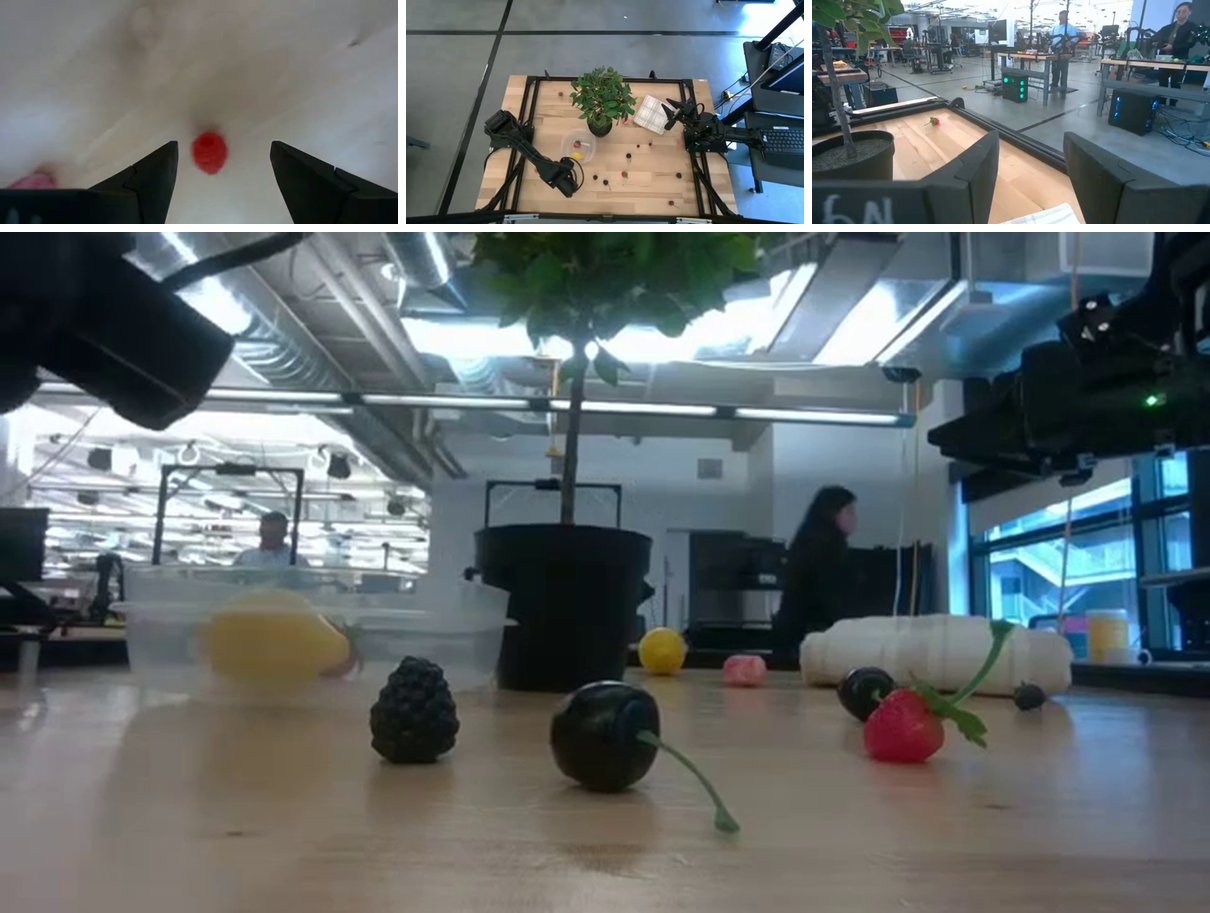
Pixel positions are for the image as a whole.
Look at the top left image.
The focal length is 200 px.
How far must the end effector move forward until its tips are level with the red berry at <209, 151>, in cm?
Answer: 0.9 cm more.
